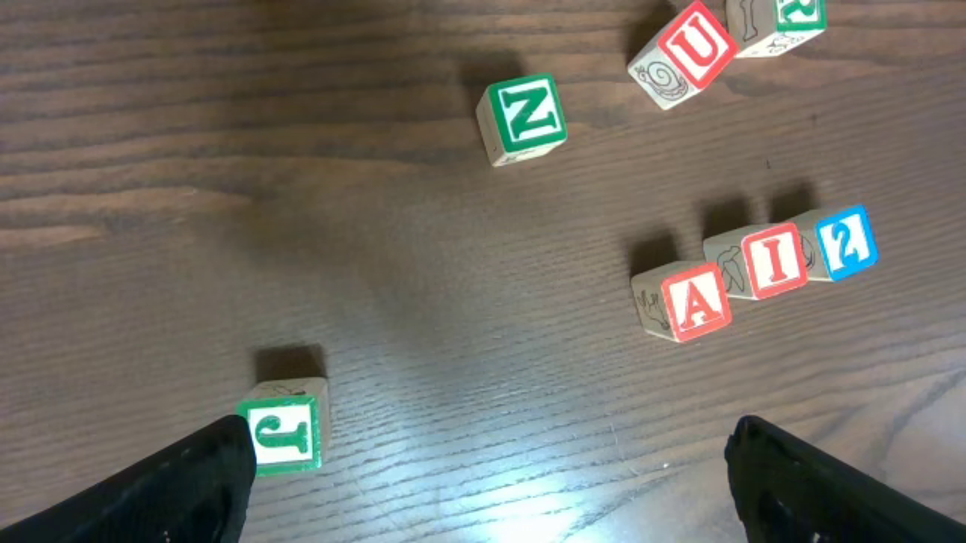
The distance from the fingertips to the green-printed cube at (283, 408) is 12.3cm.
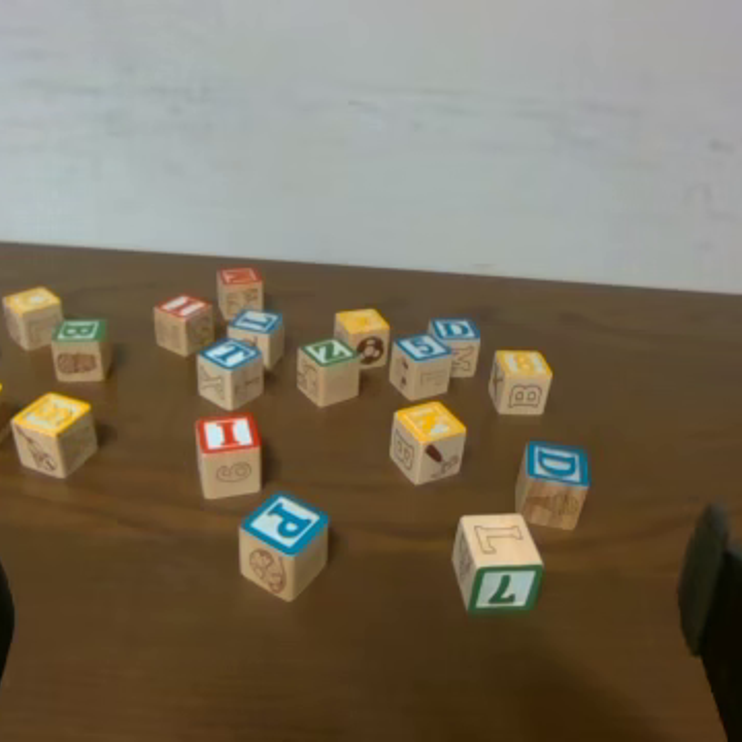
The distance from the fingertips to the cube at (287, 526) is 20.2cm.
